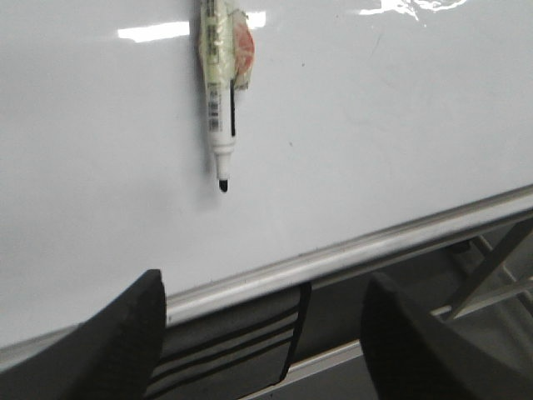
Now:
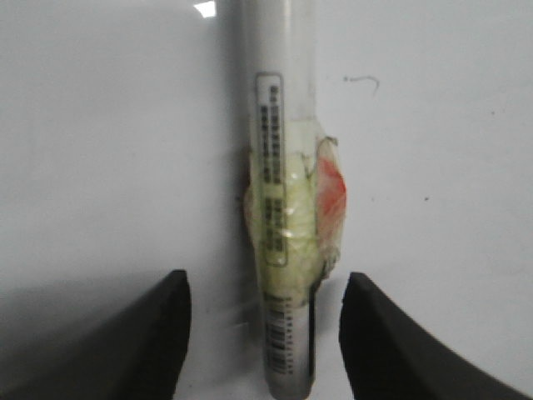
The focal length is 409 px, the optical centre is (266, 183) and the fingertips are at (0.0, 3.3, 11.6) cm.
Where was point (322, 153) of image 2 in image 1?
[237, 16]
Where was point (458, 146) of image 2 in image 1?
[319, 34]
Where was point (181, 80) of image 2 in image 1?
out of view
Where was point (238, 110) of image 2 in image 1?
out of view
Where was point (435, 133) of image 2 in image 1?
[305, 24]
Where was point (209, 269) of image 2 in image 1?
[179, 90]
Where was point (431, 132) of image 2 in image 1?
[302, 23]
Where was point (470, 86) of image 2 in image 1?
out of view
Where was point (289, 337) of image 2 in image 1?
[220, 107]
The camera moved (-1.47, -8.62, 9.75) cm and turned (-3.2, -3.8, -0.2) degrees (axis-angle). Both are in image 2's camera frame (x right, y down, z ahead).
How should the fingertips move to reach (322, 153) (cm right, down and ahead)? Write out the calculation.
Match in image 1: (237, 16)
Lens distortion: small
Corrected for the turn = (237, 16) rotated by (3.2, 3.8, 0.2) degrees = (264, -11)
Shift in y = -11 − 153 = -164 px
Pixels from centre = -11 − 183 = -194 px
Depth = (focal length × move down − pixels from centre × move ahead) / shift = (409 × (-8.62) − (-194) × 9.75) / (-164) = (-3525.58 − (-1891.5)) / (-164) = -1634.08 / (-164) = 10.0 cm
Right of the camera = (x − centre x) × depth / focal length = (322 − 266) × 10.0 / 409 = 1.4 cm
Down from the camera = (y − centre y) × depth / focal length = (153 − 183) × 10.0 / 409 = -0.7 cm
From the fingertips = (right, down, depth) − fingertips = (1.4, -0.7, 10.0) − (0.0, 3.3, 11.6) = (1.4, -4.0, -1.6) cm
Between the fingers? no
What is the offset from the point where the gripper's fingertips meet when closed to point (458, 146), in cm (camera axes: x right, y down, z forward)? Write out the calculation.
Match in image 1: (319, 34)
Lens distortion: small
Corrected for the turn = (319, 34) rotated by (3.2, 3.8, 0.2) degrees = (349, 6)
Shift in y = 6 − 146 = -140 px
Pixels from centre = 6 − 183 = -177 px
Depth = (focal length × move down − pixels from centre × move ahead) / shift = (409 × (-8.62) − (-177) × 9.75) / (-140) = (-3525.58 − (-1725.75)) / (-140) = -1799.83 / (-140) = 12.9 cm
Right of the camera = (x − centre x) × depth / focal length = (458 − 266) × 12.9 / 409 = 6.1 cm
Down from the camera = (y − centre y) × depth / focal length = (146 − 183) × 12.9 / 409 = -1.2 cm
From the fingertips = (right, down, depth) − fingertips = (6.1, -1.2, 12.9) − (0.0, 3.3, 11.6) = (6.1, -4.5, 1.3) cm
Between the fingers? no
